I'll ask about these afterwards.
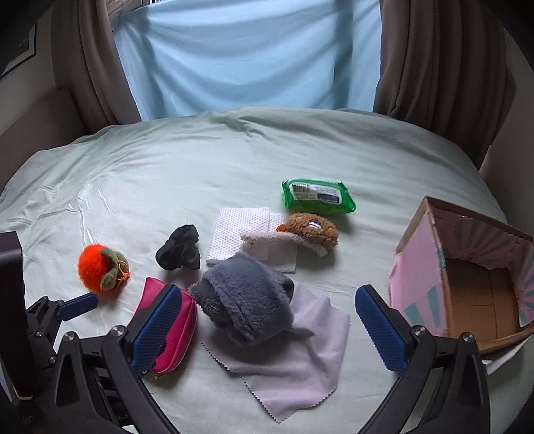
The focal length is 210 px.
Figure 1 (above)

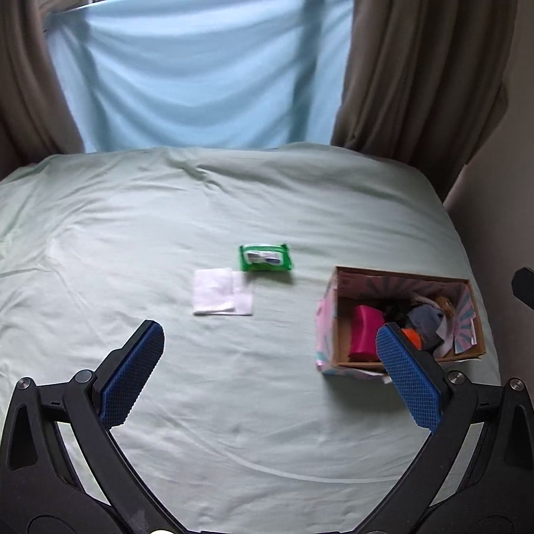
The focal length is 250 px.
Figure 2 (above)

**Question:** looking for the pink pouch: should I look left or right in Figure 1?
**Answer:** left

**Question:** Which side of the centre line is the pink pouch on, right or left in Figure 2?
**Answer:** right

